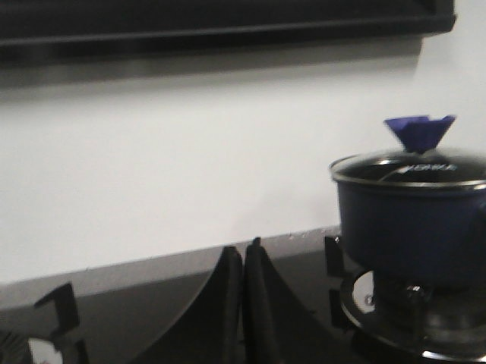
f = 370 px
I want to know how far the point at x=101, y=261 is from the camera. 56 cm
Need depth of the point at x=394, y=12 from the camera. 56 cm
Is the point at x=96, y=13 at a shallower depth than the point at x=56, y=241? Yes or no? yes
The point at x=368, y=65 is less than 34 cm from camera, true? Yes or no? no
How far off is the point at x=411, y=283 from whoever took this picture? 30 cm
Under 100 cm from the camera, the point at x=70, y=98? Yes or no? yes
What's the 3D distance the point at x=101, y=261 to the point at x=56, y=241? 7 cm
